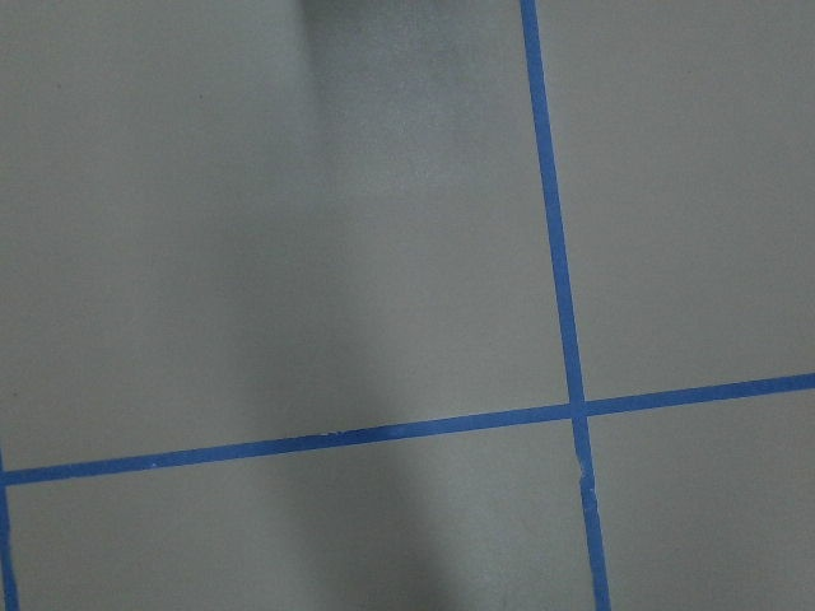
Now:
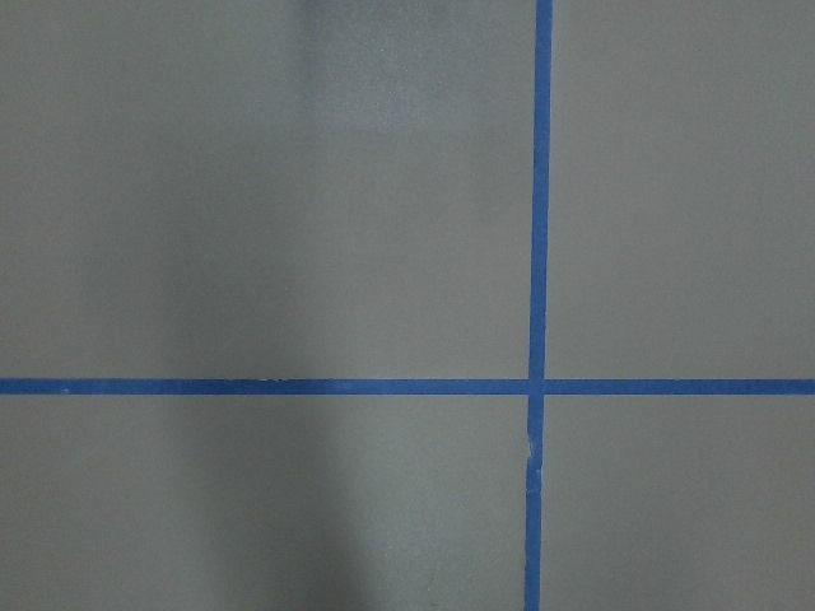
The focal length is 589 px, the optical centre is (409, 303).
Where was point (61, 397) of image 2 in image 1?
[151, 471]
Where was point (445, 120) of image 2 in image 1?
[456, 175]
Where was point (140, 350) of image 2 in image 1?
[213, 421]
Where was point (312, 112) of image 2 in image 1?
[336, 188]
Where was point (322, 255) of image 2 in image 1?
[362, 314]
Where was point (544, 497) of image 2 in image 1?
[601, 513]
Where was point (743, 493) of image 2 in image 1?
[799, 488]
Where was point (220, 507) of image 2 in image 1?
[301, 555]
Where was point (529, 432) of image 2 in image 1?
[577, 453]
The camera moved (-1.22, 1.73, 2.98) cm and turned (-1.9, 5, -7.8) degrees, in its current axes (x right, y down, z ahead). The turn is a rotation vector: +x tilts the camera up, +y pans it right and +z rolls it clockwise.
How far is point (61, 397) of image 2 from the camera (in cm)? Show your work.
Same point in image 1: (151, 471)
Lens distortion: small
With the camera's turn undone = (151, 471) rotated by (1.9, -5, 7.8) degrees = (69, 416)
Disparity in y = 416 - 397 = 19 px
Pixels from centre = 416 - 303 = 113 px
Depth = (focal length * move down - pixels from centre * move ahead) / disparity = (589 * 1.73 - 113 * 2.98) / 19 = (1018.97 - 336.74) / 19 = 682.23 / 19 = 35.9 cm
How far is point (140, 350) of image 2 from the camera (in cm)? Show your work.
Same point in image 1: (213, 421)
Lens distortion: small
With the camera's turn undone = (213, 421) rotated by (1.9, -5, 7.8) degrees = (142, 373)
Disparity in y = 373 - 350 = 23 px
Pixels from centre = 373 - 303 = 70 px
Depth = (focal length * move down - pixels from centre * move ahead) / disparity = (589 * 1.73 - 70 * 2.98) / 23 = (1018.97 - 208.6) / 23 = 810.37 / 23 = 35.2 cm
